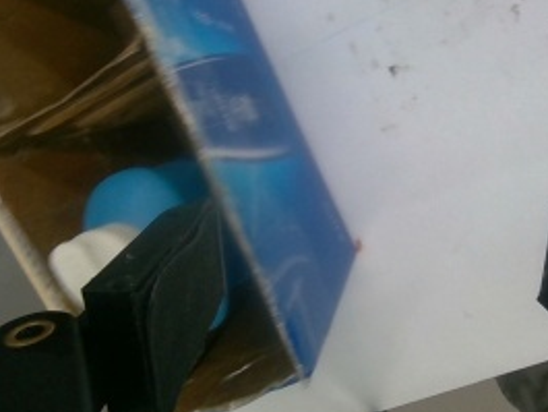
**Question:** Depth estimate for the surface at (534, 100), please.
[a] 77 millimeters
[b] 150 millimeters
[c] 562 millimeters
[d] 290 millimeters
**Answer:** [d]

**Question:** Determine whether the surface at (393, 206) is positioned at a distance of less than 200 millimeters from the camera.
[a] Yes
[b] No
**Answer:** [b]

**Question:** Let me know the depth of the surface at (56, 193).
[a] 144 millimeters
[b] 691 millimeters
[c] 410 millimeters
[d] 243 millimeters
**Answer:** [d]

